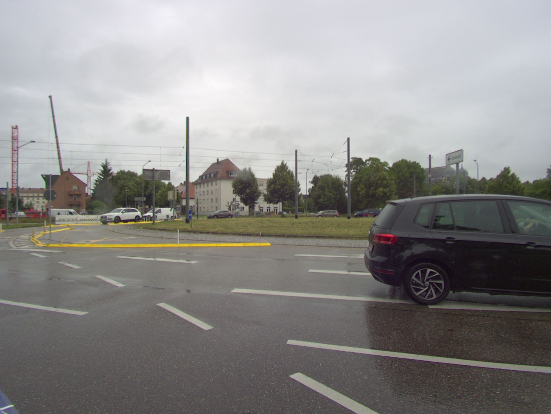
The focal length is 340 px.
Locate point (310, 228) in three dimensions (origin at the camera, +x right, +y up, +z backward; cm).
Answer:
(170, -103, -1728)

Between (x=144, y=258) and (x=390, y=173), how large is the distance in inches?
2973

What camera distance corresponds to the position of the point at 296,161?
44.4 m

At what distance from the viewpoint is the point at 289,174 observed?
75421mm

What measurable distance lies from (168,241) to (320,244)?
240 inches

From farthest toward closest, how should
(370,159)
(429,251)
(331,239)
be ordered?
(370,159) → (331,239) → (429,251)

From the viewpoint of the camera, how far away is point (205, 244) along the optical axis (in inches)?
471

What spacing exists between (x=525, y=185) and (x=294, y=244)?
73.0 metres

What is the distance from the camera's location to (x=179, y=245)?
1199 centimetres

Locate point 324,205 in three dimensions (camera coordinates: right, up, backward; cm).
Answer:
(1063, 44, -7605)

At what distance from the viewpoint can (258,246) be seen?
39.1 ft

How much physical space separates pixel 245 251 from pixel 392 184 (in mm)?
66397

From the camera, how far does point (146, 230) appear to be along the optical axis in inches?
743

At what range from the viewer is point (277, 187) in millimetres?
72501

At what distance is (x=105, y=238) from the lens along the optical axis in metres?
15.5

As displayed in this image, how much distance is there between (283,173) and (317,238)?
61.0 metres

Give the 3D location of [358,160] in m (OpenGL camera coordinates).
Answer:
(18.85, 10.14, -79.71)

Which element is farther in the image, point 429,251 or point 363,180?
point 363,180

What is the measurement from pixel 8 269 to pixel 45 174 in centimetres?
1119

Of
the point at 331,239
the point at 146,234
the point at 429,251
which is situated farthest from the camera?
the point at 146,234

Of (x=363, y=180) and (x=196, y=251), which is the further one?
(x=363, y=180)

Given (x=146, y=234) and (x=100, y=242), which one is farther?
(x=146, y=234)

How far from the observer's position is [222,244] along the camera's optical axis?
11991 millimetres
